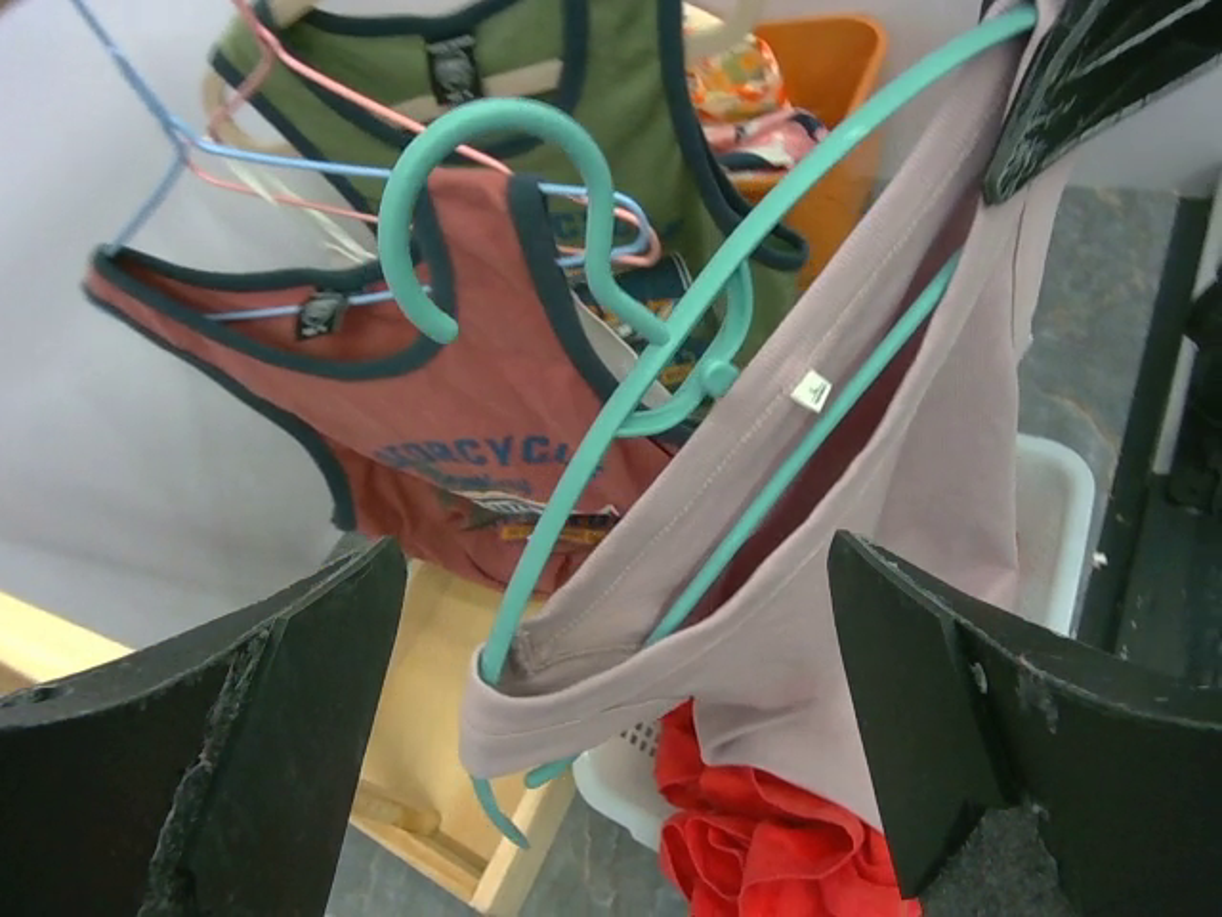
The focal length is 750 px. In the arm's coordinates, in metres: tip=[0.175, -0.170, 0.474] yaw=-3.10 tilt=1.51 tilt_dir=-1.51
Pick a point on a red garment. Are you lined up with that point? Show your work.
Red garment: pixel (753, 849)
Spot straight below the gripper: (827, 836)
Error right in the picture ≈ -0.039 m
Error up in the picture ≈ -0.005 m
Picture right, in the arm's axes = (cos(yaw), sin(yaw)) = (cos(-3.10), sin(-3.10)) = (-0.999, -0.042)
Picture up, in the arm's axes = (-sin(yaw), cos(yaw)) = (0.042, -0.999)
Move = error right * picture right + error up * picture up = -0.039 * (-0.999, -0.042) + (-0.005) * (0.042, -0.999) = (0.039, 0.007) m
Target = tip + move = (0.175, -0.170) + (0.039, 0.007) = (0.214, -0.163) m
Length of the move = sqrt(0.039^2 + 0.007^2) = 0.040 m
Lined up (within 0.02 m)? 0.040 >= 0.02, so no
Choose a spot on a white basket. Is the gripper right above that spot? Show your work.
White basket: pixel (613, 774)
Spot straight below the gripper: (827, 836)
Error right in the picture ≈ -0.139 m
Error up in the picture ≈ 0.054 m
Picture right, in the arm's axes = (cos(yaw), sin(yaw)) = (cos(-3.10), sin(-3.10)) = (-0.999, -0.042)
Picture up, in the arm's axes = (-sin(yaw), cos(yaw)) = (0.042, -0.999)
Move = error right * picture right + error up * picture up = -0.139 * (-0.999, -0.042) + 0.054 * (0.042, -0.999) = (0.141, -0.048) m
Target = tip + move = (0.175, -0.170) + (0.141, -0.048) = (0.316, -0.218) m
Length of the move = sqrt(0.141^2 + (-0.048)^2) = 0.149 m
Lined up (within 0.02 m)? 0.149 >= 0.02, so no
